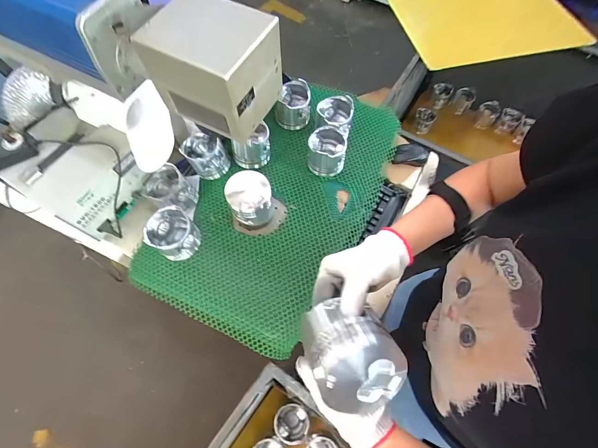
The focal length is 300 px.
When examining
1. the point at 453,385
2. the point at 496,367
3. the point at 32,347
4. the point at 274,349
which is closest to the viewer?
the point at 496,367

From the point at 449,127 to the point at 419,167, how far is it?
69.3cm

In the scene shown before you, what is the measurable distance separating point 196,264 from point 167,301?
0.092 m

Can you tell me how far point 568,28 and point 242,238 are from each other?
4.034 feet

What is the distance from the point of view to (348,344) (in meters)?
0.287

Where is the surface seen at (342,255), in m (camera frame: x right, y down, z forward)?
(0.052, 0.038, 0.363)

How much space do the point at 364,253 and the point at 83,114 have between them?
0.608m

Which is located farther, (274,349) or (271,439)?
(271,439)

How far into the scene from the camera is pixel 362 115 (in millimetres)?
798

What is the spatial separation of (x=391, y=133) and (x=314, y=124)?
8.28 inches

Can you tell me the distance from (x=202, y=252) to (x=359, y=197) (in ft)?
1.259

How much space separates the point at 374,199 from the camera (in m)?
0.758

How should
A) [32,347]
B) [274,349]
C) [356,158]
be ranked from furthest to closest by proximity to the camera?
1. [32,347]
2. [356,158]
3. [274,349]

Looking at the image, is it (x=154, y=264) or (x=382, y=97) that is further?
(x=382, y=97)

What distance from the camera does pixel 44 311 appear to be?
5.607 ft

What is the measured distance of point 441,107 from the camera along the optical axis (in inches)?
54.02

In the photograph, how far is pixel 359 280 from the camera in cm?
32.9

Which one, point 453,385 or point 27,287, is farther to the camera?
point 27,287

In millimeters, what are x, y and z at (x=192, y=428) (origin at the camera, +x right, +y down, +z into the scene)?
(-423, 817, 1190)

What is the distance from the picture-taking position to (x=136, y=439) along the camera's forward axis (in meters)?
1.156

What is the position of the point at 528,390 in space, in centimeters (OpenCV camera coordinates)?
(16.7, 12.1, 21.7)

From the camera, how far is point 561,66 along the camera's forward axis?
1.202m

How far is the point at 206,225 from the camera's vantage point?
66.8cm
